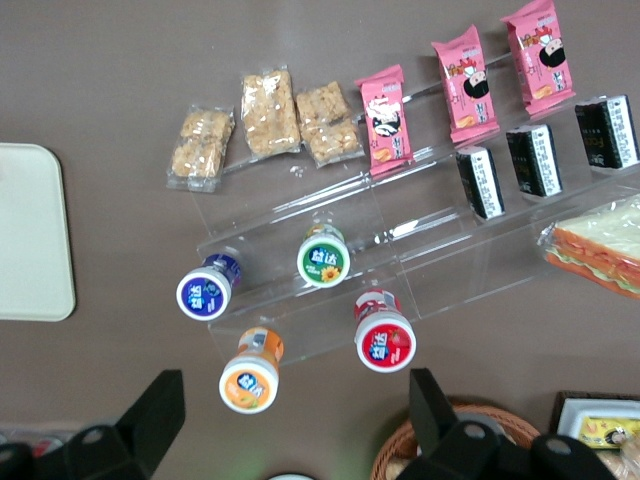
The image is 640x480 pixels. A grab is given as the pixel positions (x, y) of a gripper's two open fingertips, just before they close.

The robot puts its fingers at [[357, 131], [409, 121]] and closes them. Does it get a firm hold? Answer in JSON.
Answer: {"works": true}

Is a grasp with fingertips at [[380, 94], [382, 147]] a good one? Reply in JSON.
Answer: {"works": false, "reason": "too_narrow"}

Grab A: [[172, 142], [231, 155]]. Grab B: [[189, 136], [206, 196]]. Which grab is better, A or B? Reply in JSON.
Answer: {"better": "A", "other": "slips"}

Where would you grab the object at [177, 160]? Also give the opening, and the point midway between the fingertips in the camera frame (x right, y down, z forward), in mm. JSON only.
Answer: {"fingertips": [[168, 146], [234, 153]], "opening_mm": 90, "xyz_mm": [-168, -124, 524]}

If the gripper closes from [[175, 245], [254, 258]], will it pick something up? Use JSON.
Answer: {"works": false, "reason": "slips"}

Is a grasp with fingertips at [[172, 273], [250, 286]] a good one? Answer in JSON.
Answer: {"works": true}

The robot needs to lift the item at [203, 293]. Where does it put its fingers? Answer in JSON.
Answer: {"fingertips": [[184, 265], [236, 307]]}

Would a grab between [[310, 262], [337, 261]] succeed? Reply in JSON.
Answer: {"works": false, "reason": "too_narrow"}

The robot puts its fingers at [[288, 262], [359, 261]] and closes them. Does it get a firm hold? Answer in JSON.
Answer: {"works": true}

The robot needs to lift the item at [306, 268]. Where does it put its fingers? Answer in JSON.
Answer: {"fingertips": [[290, 253], [356, 256]]}

